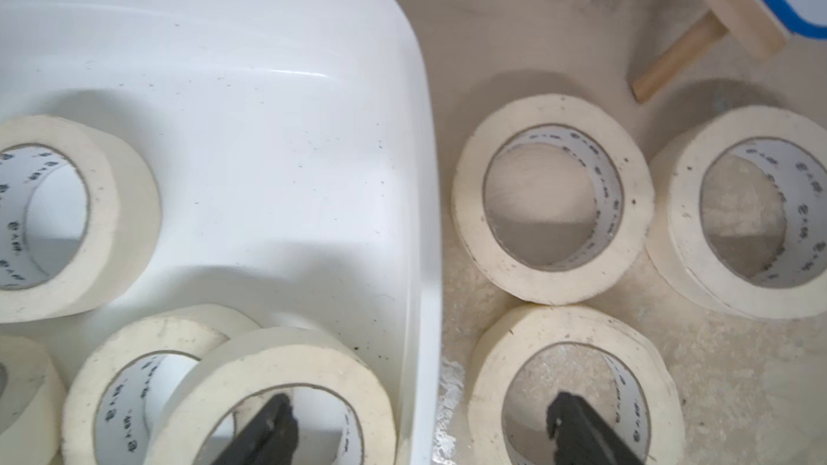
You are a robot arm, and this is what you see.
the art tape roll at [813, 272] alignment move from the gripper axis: 21.7 cm right and 4.6 cm down.
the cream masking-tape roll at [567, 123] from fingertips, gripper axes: 8.2 cm right, 2.0 cm up and 16.6 cm forward.
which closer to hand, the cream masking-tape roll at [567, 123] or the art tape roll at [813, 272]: The cream masking-tape roll.
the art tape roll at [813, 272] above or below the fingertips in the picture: Above.
